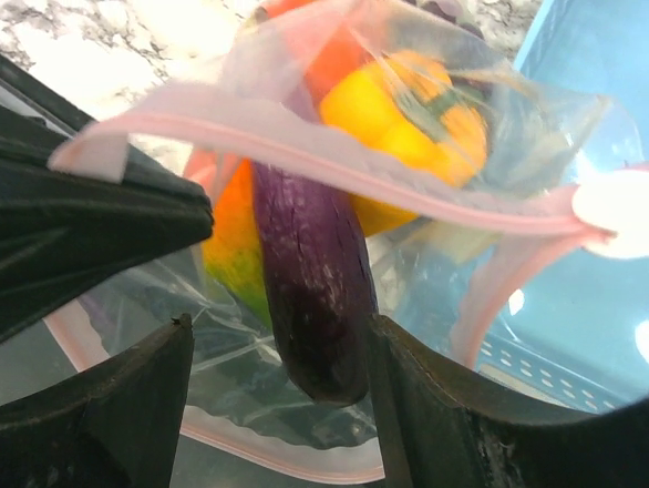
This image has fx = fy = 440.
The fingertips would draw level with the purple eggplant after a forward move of 1.4 cm.
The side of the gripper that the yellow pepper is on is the right.
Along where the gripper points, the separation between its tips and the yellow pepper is 7.8 cm.
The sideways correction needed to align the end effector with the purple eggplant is 1.4 cm to the right.
